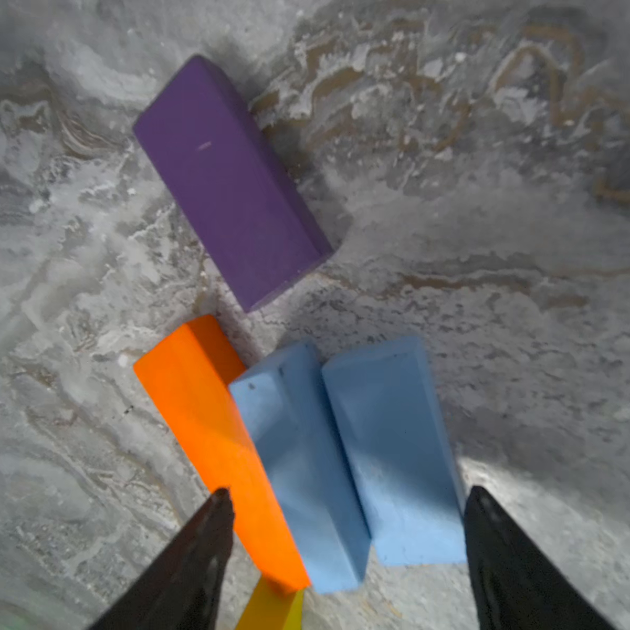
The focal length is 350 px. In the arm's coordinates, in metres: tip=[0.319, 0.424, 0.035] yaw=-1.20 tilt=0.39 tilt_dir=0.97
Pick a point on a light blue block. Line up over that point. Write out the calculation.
Light blue block: pixel (379, 381)
Spot straight below the gripper: (356, 508)
Gap right in the image ≈ 0.005 m
Gap up in the image ≈ 0.032 m
Image right, in the arm's axes = (cos(yaw), sin(yaw)) = (cos(-1.20), sin(-1.20)) = (0.362, -0.932)
Image up, in the arm's axes = (-sin(yaw), cos(yaw)) = (0.932, 0.362)
Move = gap right · image right + gap up · image up = 0.005 · (0.362, -0.932) + 0.032 · (0.932, 0.362) = (0.032, 0.007) m
New position = tip + move = (0.319, 0.424) + (0.032, 0.007) = (0.351, 0.431) m
Distance to move = √(0.032² + 0.007²) = 0.033 m
Already lined up (within 0.02 m)? 0.033 ≥ 0.02, so no
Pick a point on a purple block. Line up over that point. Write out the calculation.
Purple block: pixel (204, 143)
Spot straight below the gripper: (356, 508)
Gap right in the image ≈ -0.043 m
Gap up in the image ≈ 0.091 m
Image right, in the arm's axes = (cos(yaw), sin(yaw)) = (cos(-1.20), sin(-1.20)) = (0.362, -0.932)
Image up, in the arm's axes = (-sin(yaw), cos(yaw)) = (0.932, 0.362)
Move = gap right · image right + gap up · image up = -0.043 · (0.362, -0.932) + 0.091 · (0.932, 0.362) = (0.069, 0.073) m
New position = tip + move = (0.319, 0.424) + (0.069, 0.073) = (0.388, 0.497) m
Distance to move = √(0.069² + 0.073²) = 0.100 m
Already lined up (within 0.02 m)? 0.100 ≥ 0.02, so no
